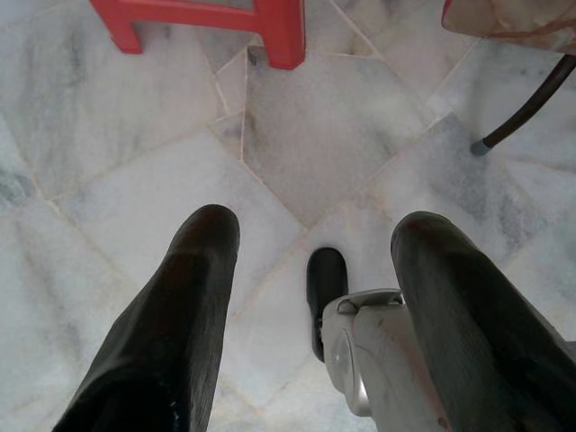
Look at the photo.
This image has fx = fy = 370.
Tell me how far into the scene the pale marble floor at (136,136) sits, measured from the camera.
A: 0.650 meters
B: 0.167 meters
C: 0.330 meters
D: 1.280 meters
A
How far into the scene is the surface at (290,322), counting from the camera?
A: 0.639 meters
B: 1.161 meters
A
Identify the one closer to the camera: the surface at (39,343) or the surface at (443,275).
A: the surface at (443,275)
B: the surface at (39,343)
A
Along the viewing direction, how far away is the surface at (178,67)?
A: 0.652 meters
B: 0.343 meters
A
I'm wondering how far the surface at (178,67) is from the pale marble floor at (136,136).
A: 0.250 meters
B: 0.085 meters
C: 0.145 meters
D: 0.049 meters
C
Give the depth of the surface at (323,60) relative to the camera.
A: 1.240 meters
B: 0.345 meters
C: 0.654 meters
C
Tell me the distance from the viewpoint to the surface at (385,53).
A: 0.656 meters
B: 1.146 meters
A
